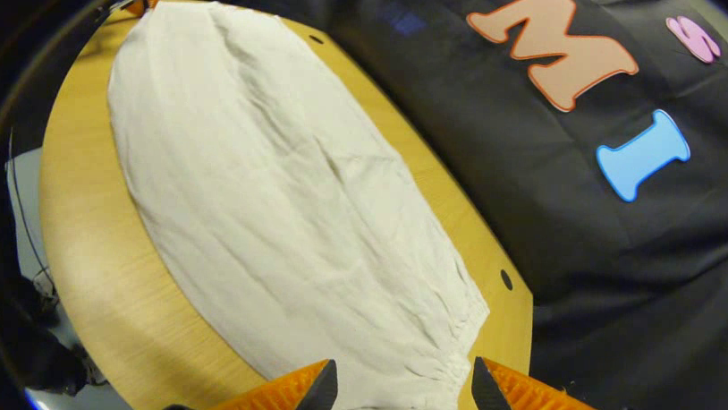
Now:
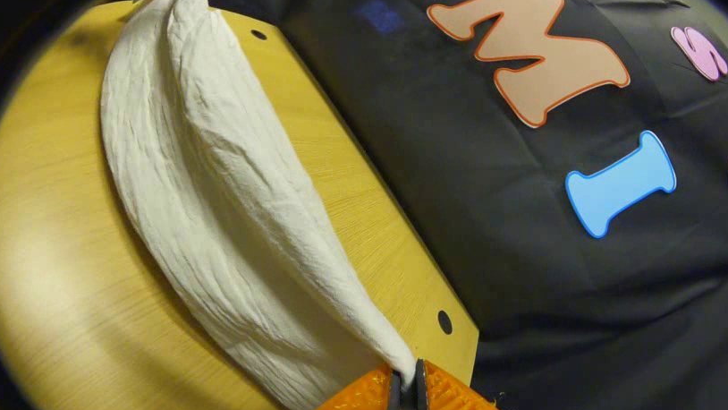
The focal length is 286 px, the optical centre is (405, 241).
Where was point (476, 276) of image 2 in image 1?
[529, 242]
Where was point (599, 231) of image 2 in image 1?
[630, 196]
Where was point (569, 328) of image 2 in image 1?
[612, 289]
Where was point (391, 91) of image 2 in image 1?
[444, 86]
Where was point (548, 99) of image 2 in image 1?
[574, 88]
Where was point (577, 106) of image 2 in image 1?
[598, 92]
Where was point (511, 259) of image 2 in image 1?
[558, 224]
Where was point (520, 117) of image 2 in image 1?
[553, 104]
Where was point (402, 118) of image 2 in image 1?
[456, 108]
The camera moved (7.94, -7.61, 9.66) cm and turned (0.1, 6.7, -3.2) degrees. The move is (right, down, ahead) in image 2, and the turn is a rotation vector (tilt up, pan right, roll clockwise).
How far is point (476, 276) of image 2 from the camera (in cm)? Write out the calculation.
Same point in image 1: (529, 242)
Lens distortion: too large to triangulate
Depth ~ 67.5 cm
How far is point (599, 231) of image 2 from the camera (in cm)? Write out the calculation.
Same point in image 1: (630, 196)
Lens distortion: too large to triangulate
Depth ~ 52.7 cm
